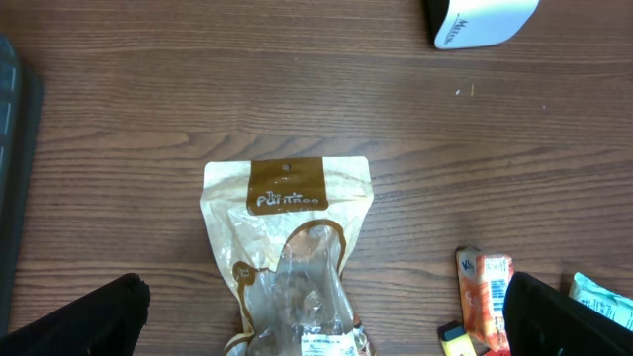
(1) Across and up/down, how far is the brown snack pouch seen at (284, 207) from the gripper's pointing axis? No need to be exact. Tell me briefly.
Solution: The gripper should go 28 millimeters left and 70 millimeters down.
